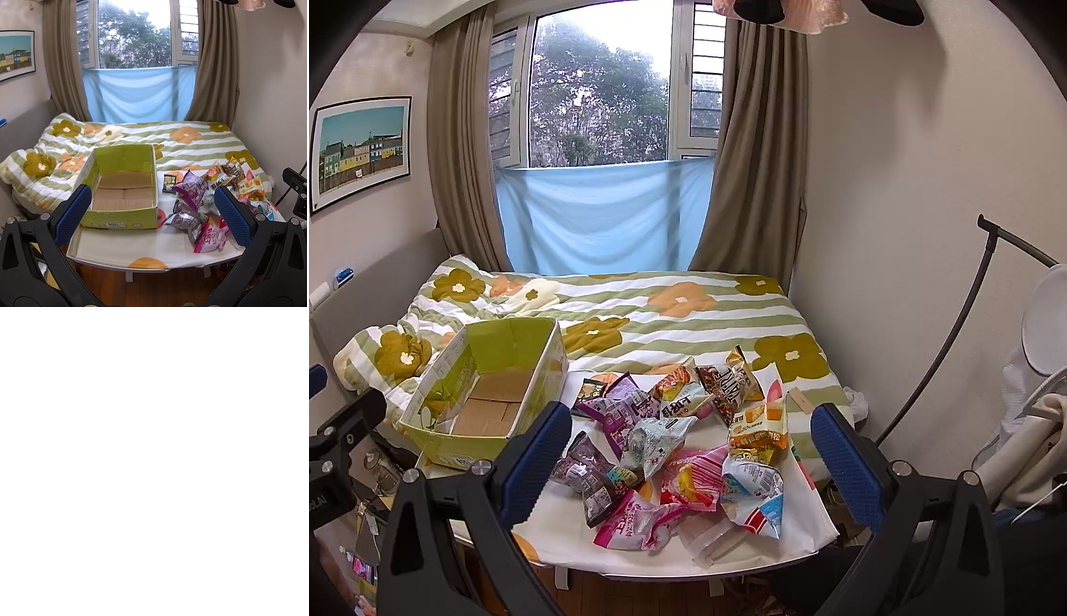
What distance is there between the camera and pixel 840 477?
8.3 centimetres

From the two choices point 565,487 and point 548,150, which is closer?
point 565,487

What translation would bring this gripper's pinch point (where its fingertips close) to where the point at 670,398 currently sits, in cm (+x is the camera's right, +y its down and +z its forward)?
(-3.1, 8.6, 33.6)

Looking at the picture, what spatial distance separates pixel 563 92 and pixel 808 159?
4.547 feet

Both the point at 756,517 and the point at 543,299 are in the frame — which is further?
the point at 543,299

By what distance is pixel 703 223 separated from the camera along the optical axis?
5.290ft

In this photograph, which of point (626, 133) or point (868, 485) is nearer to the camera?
point (868, 485)

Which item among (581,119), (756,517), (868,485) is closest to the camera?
(868,485)

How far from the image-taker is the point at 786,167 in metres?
1.24

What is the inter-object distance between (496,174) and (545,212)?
1.426 feet

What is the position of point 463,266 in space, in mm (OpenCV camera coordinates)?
(-1214, -315, 1201)

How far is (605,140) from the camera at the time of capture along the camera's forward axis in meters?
1.33

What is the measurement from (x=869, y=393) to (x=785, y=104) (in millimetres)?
1344

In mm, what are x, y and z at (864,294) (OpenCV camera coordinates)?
(622, -104, 889)

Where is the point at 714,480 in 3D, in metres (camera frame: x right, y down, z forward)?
(0.032, 0.195, 0.325)

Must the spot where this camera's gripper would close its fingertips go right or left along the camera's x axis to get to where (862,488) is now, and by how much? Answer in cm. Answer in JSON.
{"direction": "right", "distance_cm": 5.3}

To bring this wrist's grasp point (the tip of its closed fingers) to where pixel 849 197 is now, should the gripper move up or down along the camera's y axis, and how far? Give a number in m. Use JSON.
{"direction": "up", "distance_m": 0.523}

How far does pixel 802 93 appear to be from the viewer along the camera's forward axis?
1018mm

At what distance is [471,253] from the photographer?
135.4cm

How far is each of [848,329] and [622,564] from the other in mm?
1045

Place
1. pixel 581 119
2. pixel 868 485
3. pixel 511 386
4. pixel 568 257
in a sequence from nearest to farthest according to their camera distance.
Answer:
1. pixel 868 485
2. pixel 511 386
3. pixel 581 119
4. pixel 568 257

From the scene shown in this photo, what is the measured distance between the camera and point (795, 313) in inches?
44.84

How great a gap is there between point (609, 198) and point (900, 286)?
1463 millimetres

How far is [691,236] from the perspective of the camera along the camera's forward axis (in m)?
1.65

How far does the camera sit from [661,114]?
50.52 inches

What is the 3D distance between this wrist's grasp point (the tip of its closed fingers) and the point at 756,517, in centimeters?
23.5

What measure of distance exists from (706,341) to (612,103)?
4.507 feet
